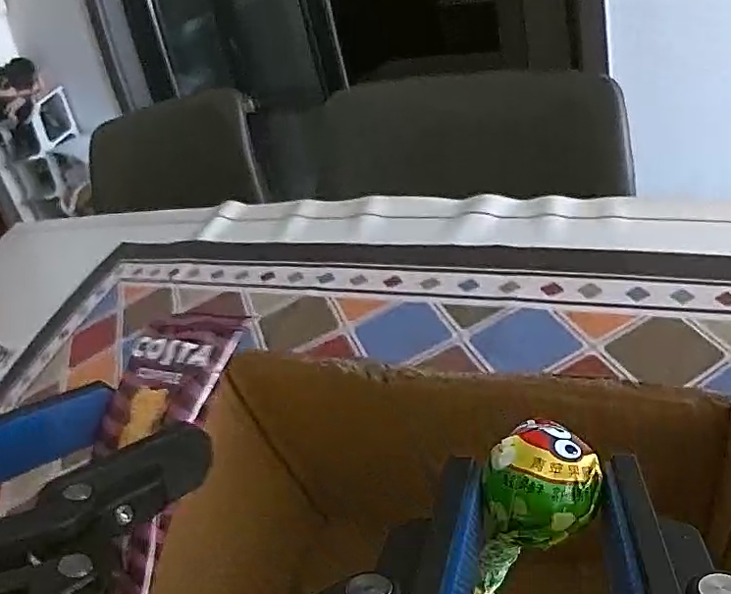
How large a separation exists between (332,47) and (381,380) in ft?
4.841

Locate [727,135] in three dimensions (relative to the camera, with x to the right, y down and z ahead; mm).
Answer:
(775, -369, 1124)

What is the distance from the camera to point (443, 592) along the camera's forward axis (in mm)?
78

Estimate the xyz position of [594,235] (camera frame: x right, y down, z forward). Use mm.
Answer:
(207, -58, 523)

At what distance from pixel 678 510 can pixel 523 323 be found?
0.247 metres

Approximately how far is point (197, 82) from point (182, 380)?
1916 millimetres

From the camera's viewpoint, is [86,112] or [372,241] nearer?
[372,241]

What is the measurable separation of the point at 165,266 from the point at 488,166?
40.0cm

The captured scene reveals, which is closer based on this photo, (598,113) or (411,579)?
(411,579)

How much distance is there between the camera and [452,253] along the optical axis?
1.839 feet

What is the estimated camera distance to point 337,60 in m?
1.557

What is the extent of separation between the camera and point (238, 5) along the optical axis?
1.609 m

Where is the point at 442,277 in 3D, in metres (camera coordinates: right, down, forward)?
(0.068, -0.017, 0.537)

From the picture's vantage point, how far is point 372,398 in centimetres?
25.4

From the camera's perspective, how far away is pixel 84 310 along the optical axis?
27.49 inches

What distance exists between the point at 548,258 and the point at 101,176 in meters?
0.830

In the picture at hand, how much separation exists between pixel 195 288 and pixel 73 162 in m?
1.605

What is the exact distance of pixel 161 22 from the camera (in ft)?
5.772

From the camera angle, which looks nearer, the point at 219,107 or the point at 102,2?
the point at 219,107

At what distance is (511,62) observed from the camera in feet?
4.976

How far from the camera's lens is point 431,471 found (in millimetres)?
275

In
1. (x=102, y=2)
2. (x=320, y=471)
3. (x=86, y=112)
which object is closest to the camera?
(x=320, y=471)

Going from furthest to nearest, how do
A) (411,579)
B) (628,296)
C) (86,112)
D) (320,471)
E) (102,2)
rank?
(86,112) → (102,2) → (628,296) → (320,471) → (411,579)
